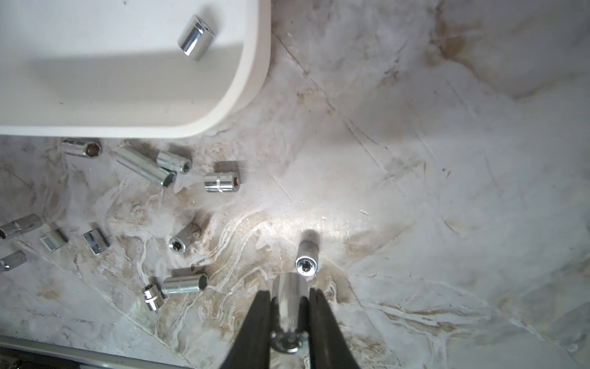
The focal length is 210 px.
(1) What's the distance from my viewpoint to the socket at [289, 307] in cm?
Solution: 8.5 centimetres
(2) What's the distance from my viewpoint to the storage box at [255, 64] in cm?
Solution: 9.4 centimetres
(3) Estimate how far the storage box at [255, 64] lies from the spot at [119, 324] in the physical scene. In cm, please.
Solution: 37.2 centimetres
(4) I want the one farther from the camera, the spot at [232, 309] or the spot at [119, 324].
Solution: the spot at [119, 324]
